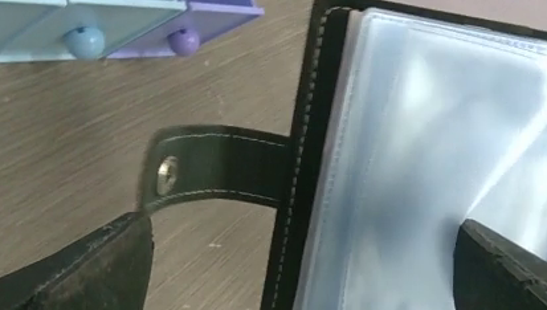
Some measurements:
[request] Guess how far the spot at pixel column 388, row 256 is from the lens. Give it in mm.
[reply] 149 mm
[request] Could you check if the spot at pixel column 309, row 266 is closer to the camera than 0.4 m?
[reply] yes
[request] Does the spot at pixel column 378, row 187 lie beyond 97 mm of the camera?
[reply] yes
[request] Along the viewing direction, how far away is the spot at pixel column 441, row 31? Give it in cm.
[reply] 13.6 cm
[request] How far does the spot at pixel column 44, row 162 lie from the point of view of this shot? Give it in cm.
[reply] 30.5 cm
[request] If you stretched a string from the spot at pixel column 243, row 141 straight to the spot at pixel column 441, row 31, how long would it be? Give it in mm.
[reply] 60 mm
